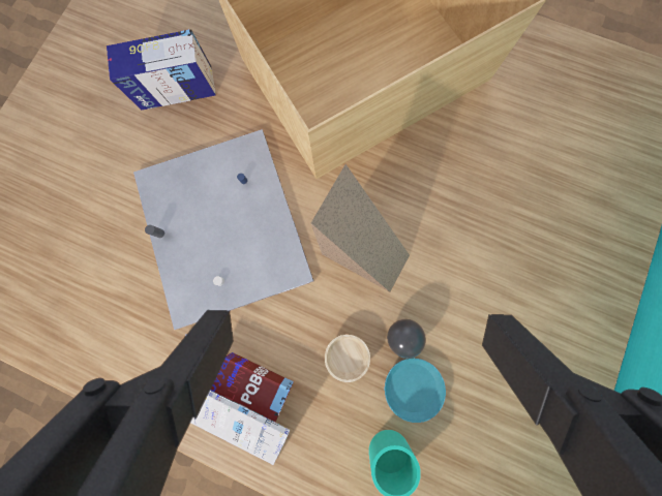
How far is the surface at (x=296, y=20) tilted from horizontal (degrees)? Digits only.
90

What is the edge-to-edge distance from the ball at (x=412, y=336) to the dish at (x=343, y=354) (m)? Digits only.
0.023

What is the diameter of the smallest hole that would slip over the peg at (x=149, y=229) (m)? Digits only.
0.012

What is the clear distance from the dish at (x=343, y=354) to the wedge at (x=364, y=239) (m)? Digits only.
0.065

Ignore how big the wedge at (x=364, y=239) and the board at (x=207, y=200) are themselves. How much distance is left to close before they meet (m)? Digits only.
0.020

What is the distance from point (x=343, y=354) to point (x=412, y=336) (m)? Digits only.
0.085

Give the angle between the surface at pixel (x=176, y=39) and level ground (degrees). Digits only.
0

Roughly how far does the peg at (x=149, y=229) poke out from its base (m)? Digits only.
0.022

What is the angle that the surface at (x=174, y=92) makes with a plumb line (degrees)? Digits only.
0

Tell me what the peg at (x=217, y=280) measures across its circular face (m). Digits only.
0.011

